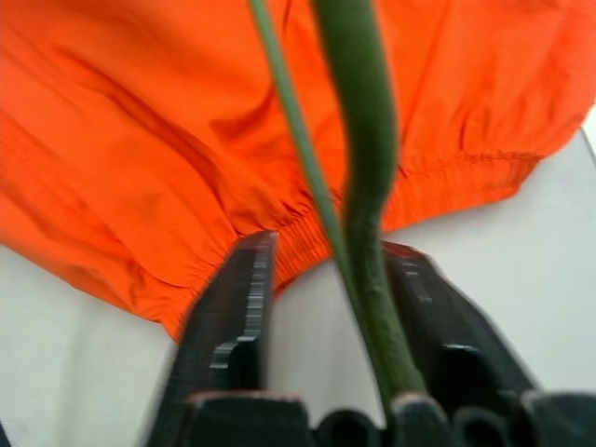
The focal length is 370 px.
If you measured from the camera, how much farther would the point at (29,112) be than the point at (399,259)? In cm, please. Format: JSON
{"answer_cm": 9.6}

Any idea how far the point at (229,182) is from the point at (399,259)? In cm, please. Format: JSON
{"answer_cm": 11.2}

The point at (552,18) — depth? In cm, please. Format: JSON
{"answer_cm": 19.4}

quick q: the point at (88,182) farther from cam than the point at (537,108)? Format: JSON
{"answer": false}

